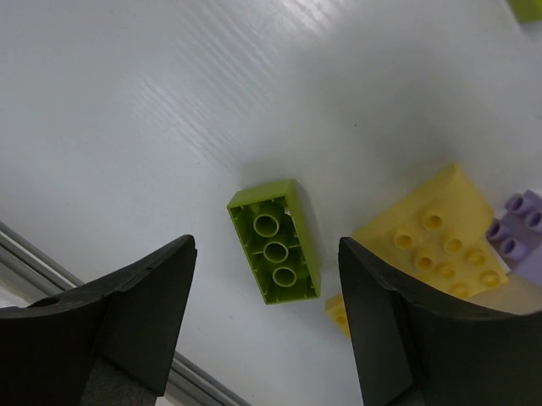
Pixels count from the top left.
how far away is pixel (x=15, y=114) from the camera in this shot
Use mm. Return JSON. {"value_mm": 186}
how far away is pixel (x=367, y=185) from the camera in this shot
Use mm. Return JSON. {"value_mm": 170}
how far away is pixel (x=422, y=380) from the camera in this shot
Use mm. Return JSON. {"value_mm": 65}
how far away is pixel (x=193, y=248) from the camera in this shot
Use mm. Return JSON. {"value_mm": 145}
